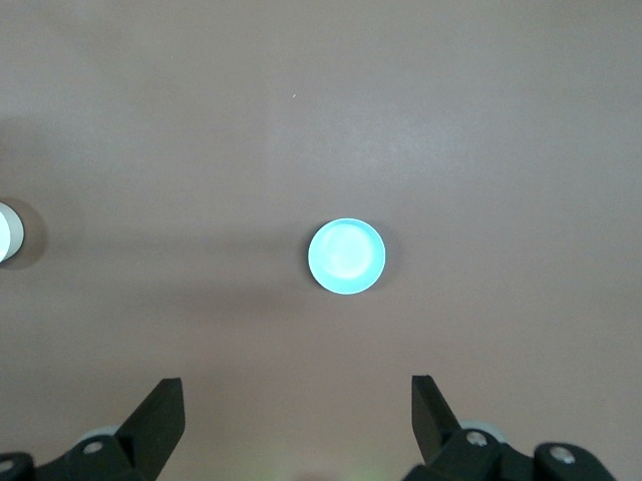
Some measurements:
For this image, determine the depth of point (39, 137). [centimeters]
Around 61.2 cm.
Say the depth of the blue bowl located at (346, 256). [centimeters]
About 63.1 cm.
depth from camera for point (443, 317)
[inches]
25.7 in from the camera.
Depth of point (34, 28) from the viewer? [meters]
Its depth is about 0.588 m.
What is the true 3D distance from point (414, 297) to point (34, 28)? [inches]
It's about 28.7 in.
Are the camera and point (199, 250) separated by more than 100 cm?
No.
